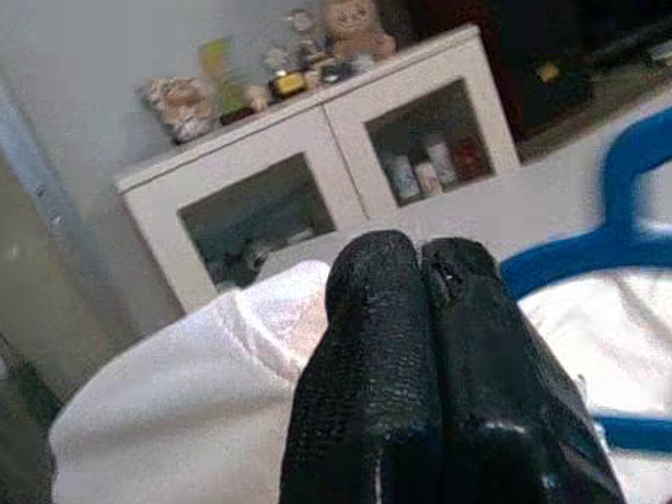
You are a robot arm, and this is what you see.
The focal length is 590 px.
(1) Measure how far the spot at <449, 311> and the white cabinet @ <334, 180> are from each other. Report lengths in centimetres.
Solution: They're about 100.0 centimetres apart.
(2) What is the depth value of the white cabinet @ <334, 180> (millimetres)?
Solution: Roughly 1064 millimetres from the viewpoint.
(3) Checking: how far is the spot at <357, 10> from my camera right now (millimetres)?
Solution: Close to 1338 millimetres.
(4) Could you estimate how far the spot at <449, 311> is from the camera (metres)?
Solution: Around 0.073 metres.
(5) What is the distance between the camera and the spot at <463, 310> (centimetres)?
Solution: Roughly 7.2 centimetres from the viewpoint.
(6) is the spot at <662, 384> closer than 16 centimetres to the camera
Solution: no
